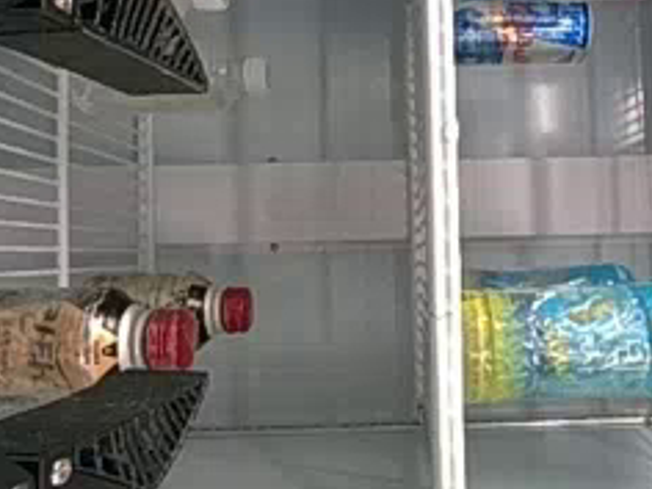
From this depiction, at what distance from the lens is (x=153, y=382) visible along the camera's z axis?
0.179 metres

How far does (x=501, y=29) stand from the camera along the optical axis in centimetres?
45.1

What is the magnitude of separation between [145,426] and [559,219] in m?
0.538

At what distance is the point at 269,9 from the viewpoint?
2.166ft

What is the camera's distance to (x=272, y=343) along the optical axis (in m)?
0.652

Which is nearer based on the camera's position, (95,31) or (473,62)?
(95,31)

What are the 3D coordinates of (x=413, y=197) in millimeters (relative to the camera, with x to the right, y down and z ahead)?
(90, -48, 608)

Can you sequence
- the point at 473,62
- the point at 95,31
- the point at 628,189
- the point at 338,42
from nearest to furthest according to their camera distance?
the point at 95,31 < the point at 473,62 < the point at 628,189 < the point at 338,42

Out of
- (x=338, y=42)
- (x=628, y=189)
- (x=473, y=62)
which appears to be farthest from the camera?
(x=338, y=42)

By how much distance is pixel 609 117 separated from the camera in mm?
621

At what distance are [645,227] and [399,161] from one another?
269 mm

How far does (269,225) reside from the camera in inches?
25.32

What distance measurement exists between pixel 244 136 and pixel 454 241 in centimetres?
42.4

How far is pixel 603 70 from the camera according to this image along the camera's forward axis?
622 mm

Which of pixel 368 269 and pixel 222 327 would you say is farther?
pixel 368 269

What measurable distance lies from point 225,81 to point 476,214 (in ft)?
0.933

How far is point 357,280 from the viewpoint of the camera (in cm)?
64.4

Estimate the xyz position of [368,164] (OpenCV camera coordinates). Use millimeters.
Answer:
(46, -84, 630)

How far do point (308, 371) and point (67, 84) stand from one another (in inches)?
13.77

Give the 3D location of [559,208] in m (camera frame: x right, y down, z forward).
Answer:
(0.245, -0.038, 0.603)

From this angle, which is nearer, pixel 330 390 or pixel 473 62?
pixel 473 62

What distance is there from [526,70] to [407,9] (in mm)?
146

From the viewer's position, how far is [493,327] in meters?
0.323
